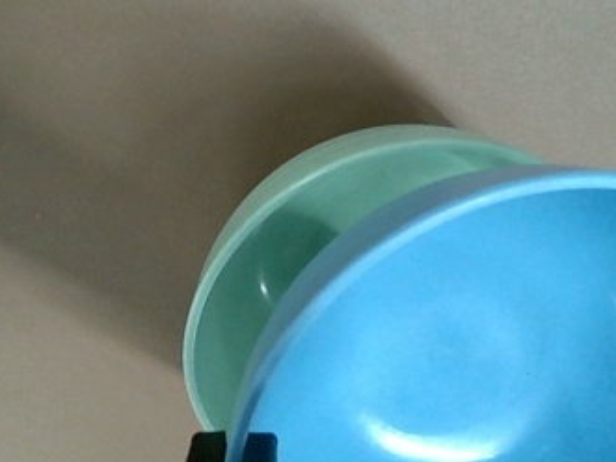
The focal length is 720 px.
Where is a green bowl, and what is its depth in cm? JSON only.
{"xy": [239, 291], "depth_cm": 23.4}
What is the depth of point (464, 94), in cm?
24.2
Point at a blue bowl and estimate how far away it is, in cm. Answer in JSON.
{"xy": [548, 369], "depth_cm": 18.9}
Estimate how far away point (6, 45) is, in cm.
21.4
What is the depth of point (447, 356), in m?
0.189
